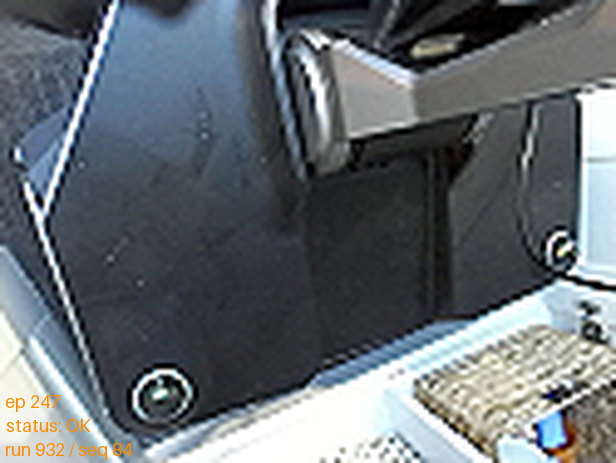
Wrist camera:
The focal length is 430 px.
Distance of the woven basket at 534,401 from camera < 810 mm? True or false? true
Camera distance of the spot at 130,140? 376 mm
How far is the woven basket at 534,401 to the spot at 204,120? 606 mm
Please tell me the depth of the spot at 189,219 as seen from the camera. 409 mm
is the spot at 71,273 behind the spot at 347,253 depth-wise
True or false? false
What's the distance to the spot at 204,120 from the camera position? 394 mm
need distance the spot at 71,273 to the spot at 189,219 113 mm
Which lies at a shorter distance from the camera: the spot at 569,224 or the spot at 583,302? the spot at 569,224
